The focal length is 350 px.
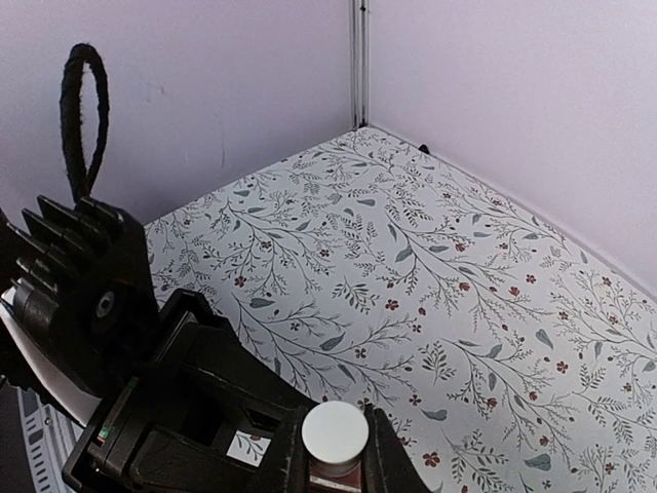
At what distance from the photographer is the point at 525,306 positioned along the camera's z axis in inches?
16.28

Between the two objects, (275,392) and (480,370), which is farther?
(480,370)

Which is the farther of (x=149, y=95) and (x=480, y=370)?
(x=149, y=95)

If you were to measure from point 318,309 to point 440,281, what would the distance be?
167mm

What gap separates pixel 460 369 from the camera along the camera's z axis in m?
0.36

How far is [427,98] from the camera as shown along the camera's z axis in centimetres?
65.2

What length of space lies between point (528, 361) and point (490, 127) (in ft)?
1.36

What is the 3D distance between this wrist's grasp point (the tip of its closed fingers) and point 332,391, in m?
0.28

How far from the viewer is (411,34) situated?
1.952 ft

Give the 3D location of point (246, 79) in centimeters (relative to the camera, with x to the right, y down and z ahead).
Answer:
(-16.0, -31.8, 61.4)

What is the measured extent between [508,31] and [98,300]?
0.62 m

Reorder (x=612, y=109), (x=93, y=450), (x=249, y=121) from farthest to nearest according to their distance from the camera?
(x=249, y=121)
(x=612, y=109)
(x=93, y=450)

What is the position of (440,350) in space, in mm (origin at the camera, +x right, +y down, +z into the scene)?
(129, 124, 382)

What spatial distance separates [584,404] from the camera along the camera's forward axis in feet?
1.00

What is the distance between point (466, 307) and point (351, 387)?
0.18 metres

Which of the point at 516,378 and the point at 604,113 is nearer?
the point at 516,378

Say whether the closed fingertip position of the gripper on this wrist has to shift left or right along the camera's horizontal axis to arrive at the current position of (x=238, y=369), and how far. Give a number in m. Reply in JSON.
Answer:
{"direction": "left", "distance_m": 0.034}

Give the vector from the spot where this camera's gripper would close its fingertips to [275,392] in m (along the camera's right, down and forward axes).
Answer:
(-0.020, -0.001, 0.021)

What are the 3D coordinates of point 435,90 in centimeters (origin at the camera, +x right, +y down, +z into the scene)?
(20.9, -30.3, 62.6)

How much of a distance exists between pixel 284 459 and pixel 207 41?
25.32 inches

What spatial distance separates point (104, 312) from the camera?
0.07 meters

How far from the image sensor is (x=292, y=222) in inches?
21.84

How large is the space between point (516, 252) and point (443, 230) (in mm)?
121

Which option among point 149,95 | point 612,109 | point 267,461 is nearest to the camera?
point 267,461

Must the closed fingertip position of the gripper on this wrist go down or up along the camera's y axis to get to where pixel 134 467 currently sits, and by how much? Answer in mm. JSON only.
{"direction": "down", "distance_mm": 19}

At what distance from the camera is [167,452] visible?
0.297 feet

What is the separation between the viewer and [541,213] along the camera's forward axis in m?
0.56
